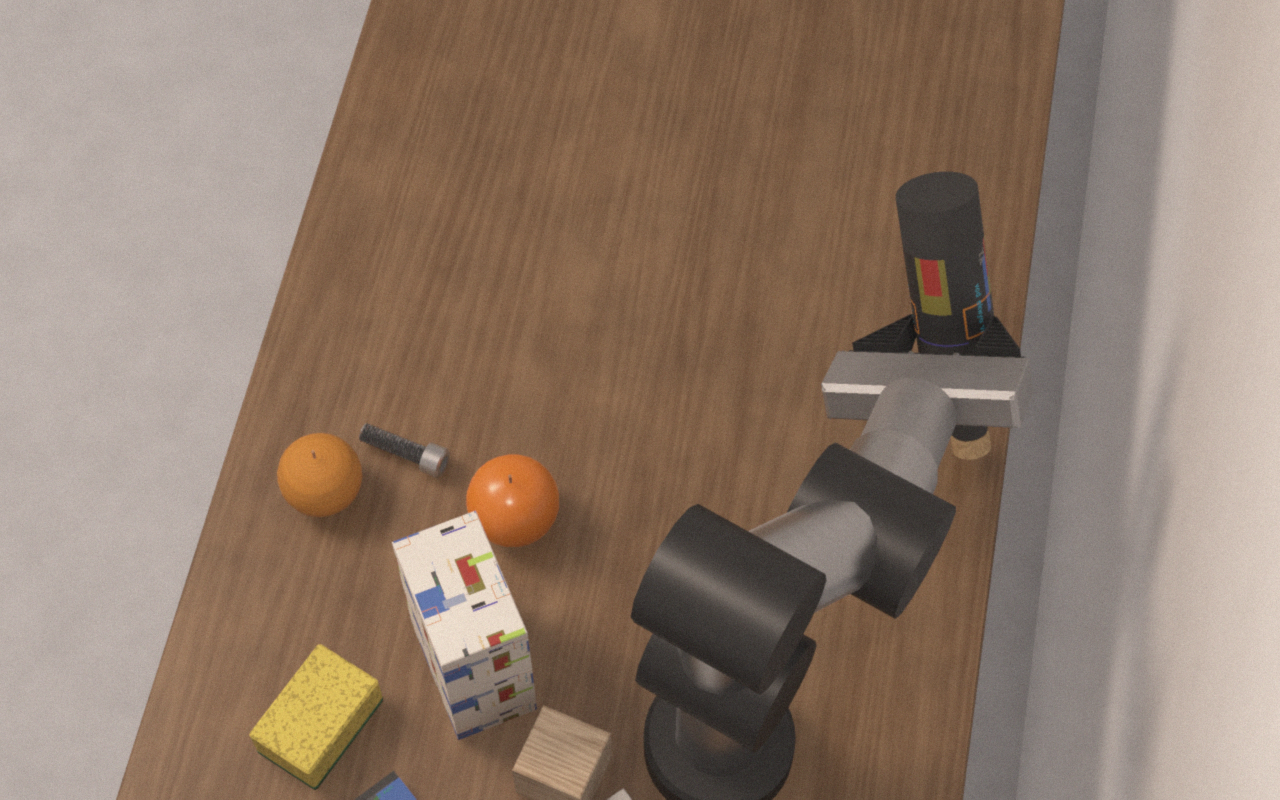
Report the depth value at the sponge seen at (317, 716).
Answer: 1.58m.
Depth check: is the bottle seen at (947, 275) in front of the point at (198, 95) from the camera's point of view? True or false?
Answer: True.
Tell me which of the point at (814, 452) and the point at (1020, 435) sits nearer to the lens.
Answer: The point at (814, 452).
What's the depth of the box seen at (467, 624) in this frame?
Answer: 1.49m.
